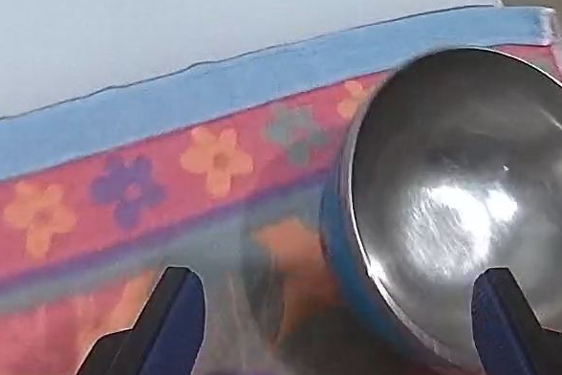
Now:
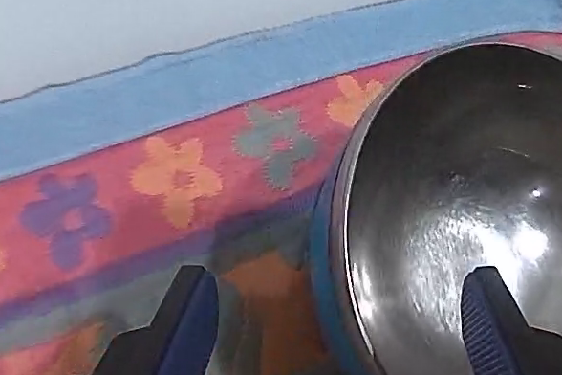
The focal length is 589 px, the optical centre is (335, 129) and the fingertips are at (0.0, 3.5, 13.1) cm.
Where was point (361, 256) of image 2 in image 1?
[366, 222]
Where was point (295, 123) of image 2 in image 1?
[310, 117]
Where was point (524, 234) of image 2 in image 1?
[496, 201]
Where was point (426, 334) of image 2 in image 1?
[423, 283]
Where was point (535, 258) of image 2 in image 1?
[506, 220]
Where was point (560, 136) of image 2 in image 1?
[528, 122]
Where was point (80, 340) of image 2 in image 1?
[133, 290]
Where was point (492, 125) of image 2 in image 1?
[469, 114]
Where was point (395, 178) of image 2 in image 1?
[389, 158]
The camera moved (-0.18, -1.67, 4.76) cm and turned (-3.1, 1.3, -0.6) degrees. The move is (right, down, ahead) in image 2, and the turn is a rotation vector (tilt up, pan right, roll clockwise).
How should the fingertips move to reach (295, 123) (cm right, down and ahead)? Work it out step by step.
Match in image 1: (310, 117)
Lens distortion: small
Corrected for the turn = (310, 117) rotated by (3.1, -1.3, 0.6) degrees = (297, 85)
Parallax in y = 85 - 123 = -38 px
Pixels from centre = 85 - 129 = -44 px
Depth = (focal length × move down - pixels from centre × move ahead) / parallax = (589 × (-1.67) - (-44) × 4.76) / (-38) = (-983.63 - (-209.44)) / (-38) = -774.19 / (-38) = 20.4 cm
Right of the camera = (x - centre x) × depth / focal length = (295 - 335) × 20.4 / 589 = -1.4 cm
Down from the camera = (y - centre y) × depth / focal length = (123 - 129) × 20.4 / 589 = -0.2 cm
Offset = (right, down, depth) - fingertips = (-1.4, -0.2, 20.4) - (0.0, 3.5, 13.1) = (-1.4, -3.7, 7.3) cm
Between the fingers? no
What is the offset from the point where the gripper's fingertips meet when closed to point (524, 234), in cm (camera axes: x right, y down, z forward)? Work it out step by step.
Match in image 1: (496, 201)
Lens distortion: small
Corrected for the turn = (496, 201) rotated by (3.1, -1.3, 0.6) degrees = (480, 170)
Parallax in y = 170 - 234 = -64 px
Pixels from centre = 170 - 129 = 41 px
Depth = (focal length × move down - pixels from centre × move ahead) / parallax = (589 × (-1.67) - 41 × 4.76) / (-64) = (-983.63 - 195.16) / (-64) = -1178.79 / (-64) = 18.4 cm
Right of the camera ≈ 6.2 cm
Down from the camera ≈ 3.5 cm
Offset = (right, down, depth) - fingertips = (6.2, 3.5, 18.4) - (0.0, 3.5, 13.1) = (6.2, 0.0, 5.3) cm
Between the fingers? no
